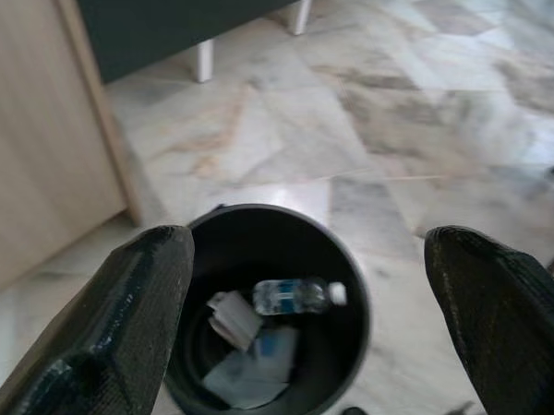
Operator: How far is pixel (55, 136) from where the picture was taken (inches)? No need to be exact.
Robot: I'd estimate 19 inches.
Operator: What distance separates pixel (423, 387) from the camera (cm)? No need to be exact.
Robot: Close to 74 centimeters.
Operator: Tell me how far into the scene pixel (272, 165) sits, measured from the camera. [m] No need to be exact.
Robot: Somewhere near 0.95 meters.
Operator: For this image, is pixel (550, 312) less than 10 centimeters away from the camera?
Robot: Yep
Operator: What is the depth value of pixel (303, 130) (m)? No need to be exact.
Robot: Roughly 1.03 meters.
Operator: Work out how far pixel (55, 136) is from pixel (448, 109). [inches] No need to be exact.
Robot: Roughly 44 inches in a straight line.
